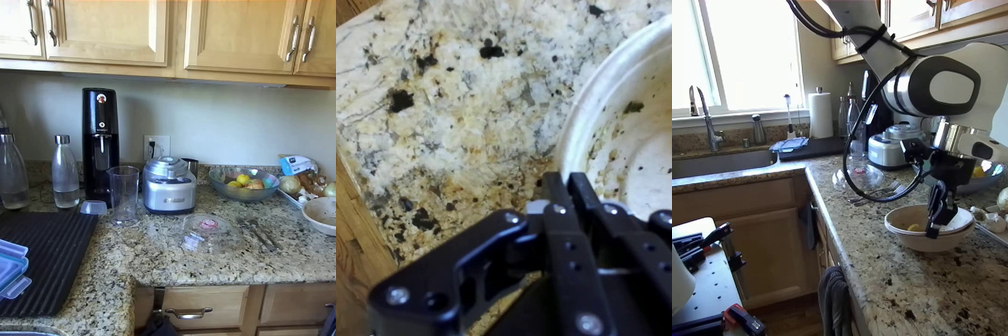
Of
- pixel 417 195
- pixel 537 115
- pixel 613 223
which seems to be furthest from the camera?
pixel 417 195

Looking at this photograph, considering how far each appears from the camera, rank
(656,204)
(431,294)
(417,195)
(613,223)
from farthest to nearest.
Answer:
(417,195)
(656,204)
(613,223)
(431,294)

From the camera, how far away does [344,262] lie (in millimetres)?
1353

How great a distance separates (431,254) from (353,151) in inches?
8.03

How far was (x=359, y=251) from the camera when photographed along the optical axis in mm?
1336

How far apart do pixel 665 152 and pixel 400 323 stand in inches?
7.89

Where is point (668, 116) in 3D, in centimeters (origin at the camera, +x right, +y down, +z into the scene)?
(10.3, -3.2, 21.4)

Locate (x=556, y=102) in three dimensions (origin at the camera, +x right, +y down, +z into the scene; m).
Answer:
(0.038, -0.048, 0.249)

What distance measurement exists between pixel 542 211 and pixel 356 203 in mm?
1311

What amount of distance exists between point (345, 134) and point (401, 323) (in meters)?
0.228

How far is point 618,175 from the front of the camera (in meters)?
0.227

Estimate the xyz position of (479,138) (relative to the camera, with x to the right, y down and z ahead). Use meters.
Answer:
(-0.018, -0.022, 0.261)

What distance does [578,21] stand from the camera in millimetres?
238

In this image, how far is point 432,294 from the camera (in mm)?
86

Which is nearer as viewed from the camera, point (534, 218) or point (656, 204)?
point (534, 218)

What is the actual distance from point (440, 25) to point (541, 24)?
0.073 m

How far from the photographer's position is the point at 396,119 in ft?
0.872

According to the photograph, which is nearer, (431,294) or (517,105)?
(431,294)

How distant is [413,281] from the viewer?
89 mm

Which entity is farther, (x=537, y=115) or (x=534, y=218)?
(x=537, y=115)

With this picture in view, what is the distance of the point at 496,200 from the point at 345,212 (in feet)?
3.989

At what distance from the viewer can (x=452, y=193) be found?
0.271m

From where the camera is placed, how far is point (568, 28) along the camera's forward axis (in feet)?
0.787
